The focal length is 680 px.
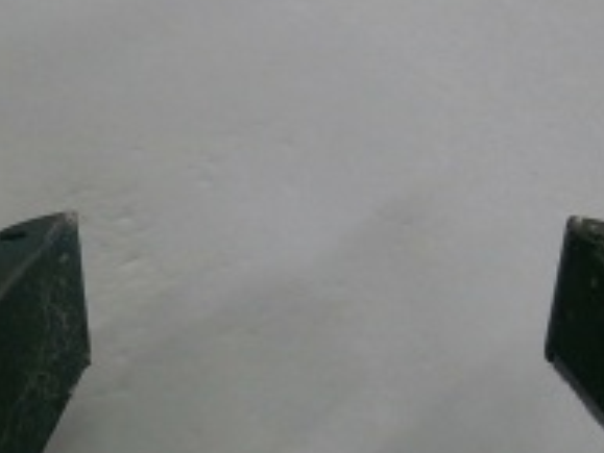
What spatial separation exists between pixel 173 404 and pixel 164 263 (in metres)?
0.027

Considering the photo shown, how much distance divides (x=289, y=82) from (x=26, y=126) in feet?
0.185

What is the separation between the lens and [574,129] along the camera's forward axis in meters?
0.163

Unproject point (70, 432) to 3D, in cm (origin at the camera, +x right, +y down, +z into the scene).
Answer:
(-4.0, 3.5, 11.3)

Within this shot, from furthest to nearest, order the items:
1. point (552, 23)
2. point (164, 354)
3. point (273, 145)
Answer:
point (552, 23), point (273, 145), point (164, 354)

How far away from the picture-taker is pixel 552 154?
0.159m

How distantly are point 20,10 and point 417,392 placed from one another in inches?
4.52

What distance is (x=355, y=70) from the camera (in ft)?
0.518

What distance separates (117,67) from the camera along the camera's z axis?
146mm

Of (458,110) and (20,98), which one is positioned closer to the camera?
(20,98)

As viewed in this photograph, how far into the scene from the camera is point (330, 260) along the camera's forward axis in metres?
0.136

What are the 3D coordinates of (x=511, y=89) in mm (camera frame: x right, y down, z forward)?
(49, -32, 165)

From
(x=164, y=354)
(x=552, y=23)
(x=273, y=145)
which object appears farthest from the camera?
(x=552, y=23)

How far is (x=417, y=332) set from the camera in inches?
5.23

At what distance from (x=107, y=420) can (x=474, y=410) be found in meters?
0.068

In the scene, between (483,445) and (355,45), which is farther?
(355,45)

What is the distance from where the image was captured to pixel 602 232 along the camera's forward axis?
99 millimetres

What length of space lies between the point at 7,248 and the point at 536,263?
10.5 cm

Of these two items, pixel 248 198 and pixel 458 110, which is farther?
pixel 458 110

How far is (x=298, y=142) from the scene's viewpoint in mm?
147

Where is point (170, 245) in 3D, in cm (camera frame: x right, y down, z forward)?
(-2.5, 0.4, 13.1)

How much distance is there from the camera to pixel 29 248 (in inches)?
3.49

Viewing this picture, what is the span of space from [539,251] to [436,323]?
0.030m
